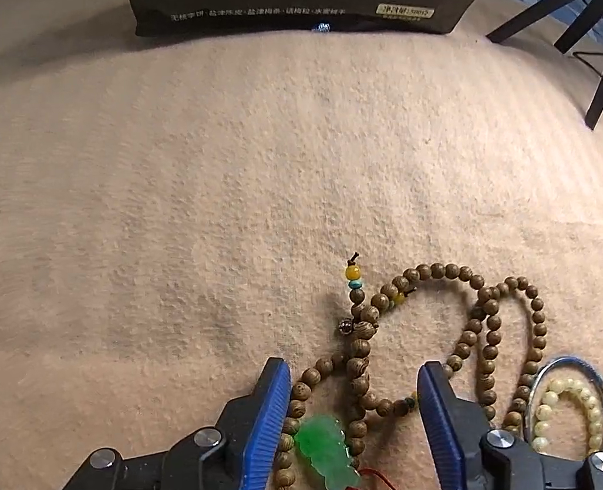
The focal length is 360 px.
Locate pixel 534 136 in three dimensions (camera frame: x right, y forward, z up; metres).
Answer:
(0.155, 0.203, 0.079)

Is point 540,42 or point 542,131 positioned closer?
point 542,131

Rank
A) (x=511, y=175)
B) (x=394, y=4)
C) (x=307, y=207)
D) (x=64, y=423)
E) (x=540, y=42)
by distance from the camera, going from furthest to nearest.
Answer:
(x=540, y=42) → (x=394, y=4) → (x=511, y=175) → (x=307, y=207) → (x=64, y=423)

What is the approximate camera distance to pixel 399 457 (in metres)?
0.12

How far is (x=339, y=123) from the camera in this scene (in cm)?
17.7

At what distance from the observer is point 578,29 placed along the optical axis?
25.2cm

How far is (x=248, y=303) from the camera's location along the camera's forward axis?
0.13 meters

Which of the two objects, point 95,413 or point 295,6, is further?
point 295,6

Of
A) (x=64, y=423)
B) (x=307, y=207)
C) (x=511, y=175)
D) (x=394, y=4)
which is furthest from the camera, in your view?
(x=394, y=4)

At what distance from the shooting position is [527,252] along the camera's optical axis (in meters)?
0.16

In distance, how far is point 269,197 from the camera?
153mm

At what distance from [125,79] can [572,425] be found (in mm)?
300

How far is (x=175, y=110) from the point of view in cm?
16.8

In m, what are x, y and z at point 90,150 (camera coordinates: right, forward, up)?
(-0.105, 0.153, 0.048)

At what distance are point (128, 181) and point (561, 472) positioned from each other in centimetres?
18.3

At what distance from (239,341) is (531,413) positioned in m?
0.13

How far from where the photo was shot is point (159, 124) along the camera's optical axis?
0.16 metres

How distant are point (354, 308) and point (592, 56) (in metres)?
0.49

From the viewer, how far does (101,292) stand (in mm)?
128

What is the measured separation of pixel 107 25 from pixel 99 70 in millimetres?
57

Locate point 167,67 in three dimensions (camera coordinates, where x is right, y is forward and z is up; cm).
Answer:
(-7.9, 18.1, 10.2)

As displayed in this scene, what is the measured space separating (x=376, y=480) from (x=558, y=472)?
75 millimetres

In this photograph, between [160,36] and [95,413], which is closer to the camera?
[95,413]
